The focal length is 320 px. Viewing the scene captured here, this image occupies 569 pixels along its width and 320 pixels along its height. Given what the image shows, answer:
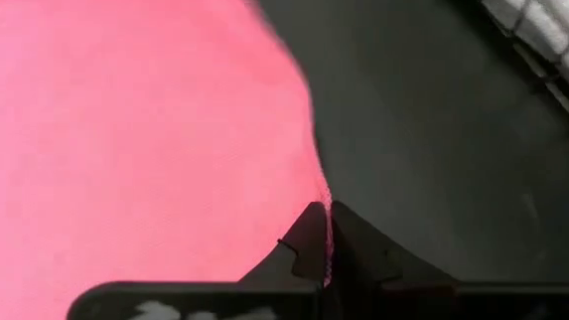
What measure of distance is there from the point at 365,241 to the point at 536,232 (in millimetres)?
116

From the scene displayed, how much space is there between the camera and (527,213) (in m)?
0.143

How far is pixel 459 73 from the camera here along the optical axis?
0.172 m

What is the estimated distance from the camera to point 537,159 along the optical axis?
5.94 inches

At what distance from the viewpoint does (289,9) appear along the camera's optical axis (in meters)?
0.204

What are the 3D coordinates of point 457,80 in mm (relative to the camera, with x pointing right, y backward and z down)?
(93, -171, -43)

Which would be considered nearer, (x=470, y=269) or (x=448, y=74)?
(x=470, y=269)

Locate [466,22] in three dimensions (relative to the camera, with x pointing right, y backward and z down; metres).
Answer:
(0.106, -0.183, -0.080)

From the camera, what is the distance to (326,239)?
0.078 metres

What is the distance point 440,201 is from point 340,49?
0.331 ft

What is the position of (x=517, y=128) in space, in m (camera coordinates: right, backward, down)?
(0.117, -0.157, -0.016)

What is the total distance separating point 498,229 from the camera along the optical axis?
0.142 metres

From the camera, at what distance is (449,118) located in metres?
0.164

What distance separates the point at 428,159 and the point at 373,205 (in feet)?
0.119

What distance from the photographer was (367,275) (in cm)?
6.2

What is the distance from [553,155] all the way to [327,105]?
0.371 feet

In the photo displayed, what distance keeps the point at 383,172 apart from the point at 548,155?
3.13 inches

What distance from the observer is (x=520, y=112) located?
6.28 inches

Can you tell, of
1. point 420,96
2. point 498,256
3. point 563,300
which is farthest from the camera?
point 420,96

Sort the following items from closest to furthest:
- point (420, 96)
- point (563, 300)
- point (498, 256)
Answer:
point (563, 300) → point (498, 256) → point (420, 96)

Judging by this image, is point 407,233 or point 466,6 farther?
point 466,6

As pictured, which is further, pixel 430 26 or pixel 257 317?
pixel 430 26

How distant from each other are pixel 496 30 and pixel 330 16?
95mm
